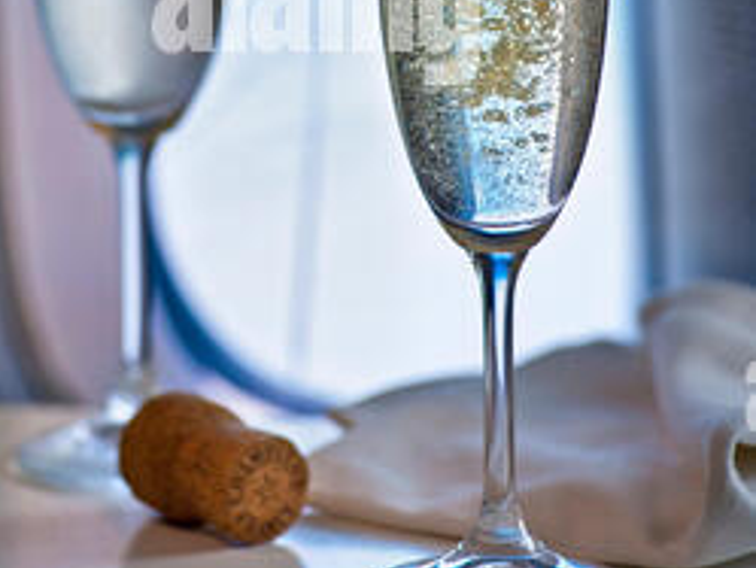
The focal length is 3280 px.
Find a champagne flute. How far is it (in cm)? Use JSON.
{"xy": [496, 71], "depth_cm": 70.8}
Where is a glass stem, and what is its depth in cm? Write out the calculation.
Position in the image: (499, 411)
Edges: (496, 253), (499, 554)
Size in the image = √((499 - 496)² + (554 - 253)²) = 301 px
Actual size ≈ 6.8 cm
Distance = focal length · actual size / size in the image = 3280 · 6.8 / 301 = 74.1 cm
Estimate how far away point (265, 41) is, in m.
1.008
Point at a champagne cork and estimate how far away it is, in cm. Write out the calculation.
Position in the image: (211, 469)
Edges: (126, 429), (299, 508)
Size in the image = √((299 - 126)² + (508 - 429)²) = 190 px
Actual size ≈ 4.7 cm
Distance = focal length · actual size / size in the image = 3280 · 4.7 / 190 = 81.1 cm
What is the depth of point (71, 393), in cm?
103.9
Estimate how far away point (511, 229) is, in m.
0.727
